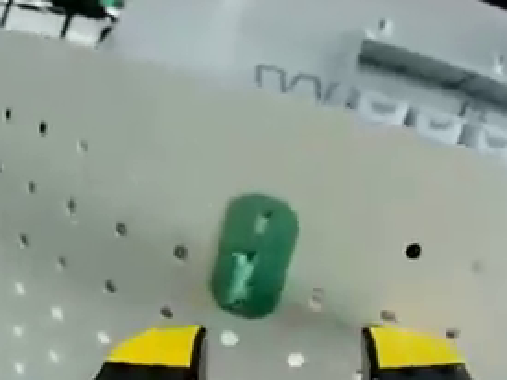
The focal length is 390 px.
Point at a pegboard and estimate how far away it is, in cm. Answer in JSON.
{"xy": [19, 225], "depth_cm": 14.4}
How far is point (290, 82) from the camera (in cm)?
260.9
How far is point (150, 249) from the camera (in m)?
0.134
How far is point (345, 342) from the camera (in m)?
0.124
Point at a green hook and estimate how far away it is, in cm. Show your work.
Pixel: (253, 255)
Edges: (217, 247), (291, 265)
Size in pixels = sqrt((291 - 217)^2 + (265 - 247)^2) = 76 px
True size: about 2.6 cm
Distance from the camera = focal length * true size / size in pixels = 390 * 2.6 / 76 = 13.3 cm
